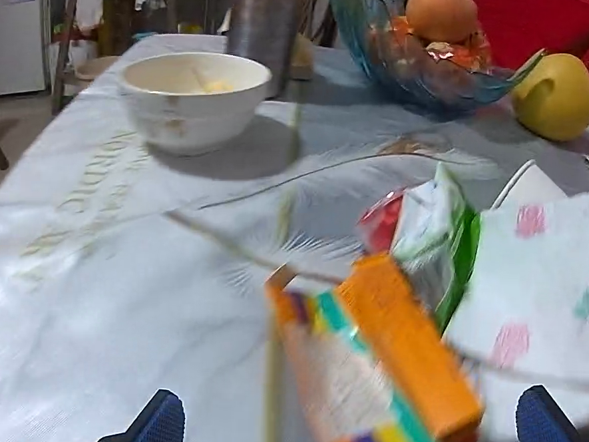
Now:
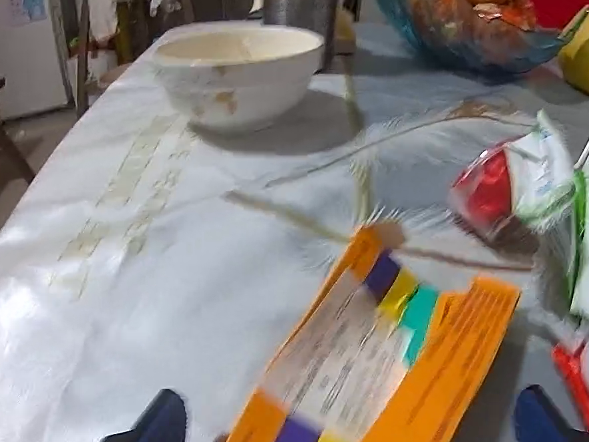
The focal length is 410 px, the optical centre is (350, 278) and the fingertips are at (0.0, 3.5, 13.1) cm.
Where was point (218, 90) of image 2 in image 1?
[170, 117]
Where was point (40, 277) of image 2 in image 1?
[5, 270]
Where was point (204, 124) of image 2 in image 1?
[157, 144]
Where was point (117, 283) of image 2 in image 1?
[69, 281]
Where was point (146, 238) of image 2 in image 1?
[96, 246]
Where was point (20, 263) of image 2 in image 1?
out of view
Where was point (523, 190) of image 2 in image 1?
[404, 233]
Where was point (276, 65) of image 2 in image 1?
[224, 98]
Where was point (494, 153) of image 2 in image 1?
[396, 196]
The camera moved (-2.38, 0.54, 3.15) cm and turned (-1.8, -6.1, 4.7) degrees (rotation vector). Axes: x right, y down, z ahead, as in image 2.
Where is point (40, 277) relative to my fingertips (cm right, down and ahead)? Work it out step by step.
Same point in image 1: (5, 270)
Lens distortion: too large to triangulate
Estimated depth ≈ 15.8 cm
Right of the camera ≈ -15.2 cm
Down from the camera ≈ 0.0 cm
From the fingertips = (right, down, depth) − fingertips = (-15.2, 0.0, 15.8) − (0.0, 3.5, 13.1) = (-15.2, -3.5, 2.7) cm
If I closed now, would that point be between the fingertips? no
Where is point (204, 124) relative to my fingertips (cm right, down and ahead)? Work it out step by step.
Same point in image 1: (157, 144)
Lens distortion: significant, but it mostly cancels in the depth
Without the rotation = (157, 144) rotated by (1.8, 6.1, -4.7) degrees = (196, 150)
Disparity in y = 150 − 124 = 26 px
Pixels from centre = 150 − 278 = -128 px
Depth = (focal length × move down − pixels from centre × move ahead) ÷ disparity = (410 × 0.54 − (-128) × 3.15) ÷ 26 = (221.4 − (-403.2)) ÷ 26 = 624.6 ÷ 26 = 24.0 cm
Right of the camera ≈ -9.5 cm
Down from the camera ≈ -10.0 cm
From the fingertips = (right, down, depth) − fingertips = (-9.5, -10.0, 24.0) − (0.0, 3.5, 13.1) = (-9.5, -13.5, 10.9) cm
If I closed now, would that point be between the fingertips? no
